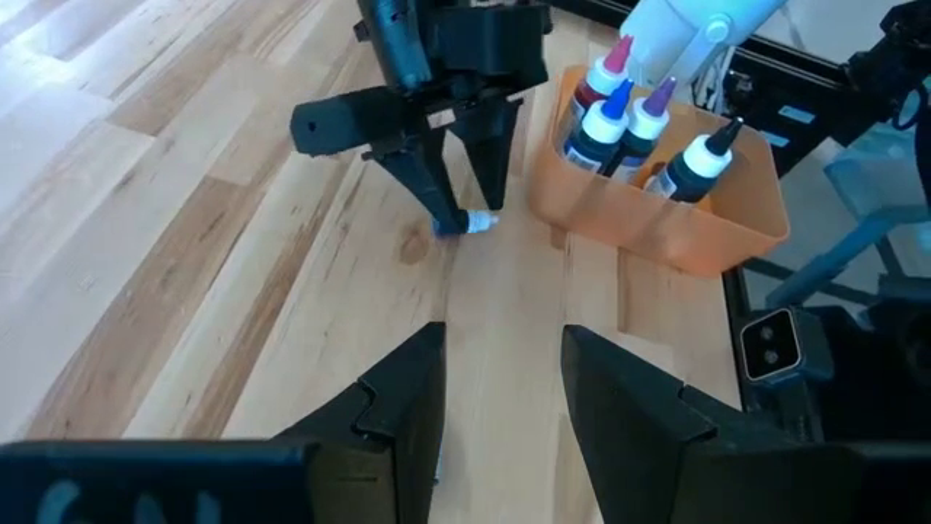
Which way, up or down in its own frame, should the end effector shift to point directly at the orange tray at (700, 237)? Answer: down
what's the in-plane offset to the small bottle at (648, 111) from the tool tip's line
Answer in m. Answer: right by 0.109 m, then up by 0.046 m
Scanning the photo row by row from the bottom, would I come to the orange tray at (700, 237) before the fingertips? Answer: no
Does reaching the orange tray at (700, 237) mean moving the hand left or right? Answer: right
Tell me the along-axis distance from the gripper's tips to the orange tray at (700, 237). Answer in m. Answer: 0.236 m
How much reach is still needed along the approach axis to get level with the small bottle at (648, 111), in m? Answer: 0.236 m
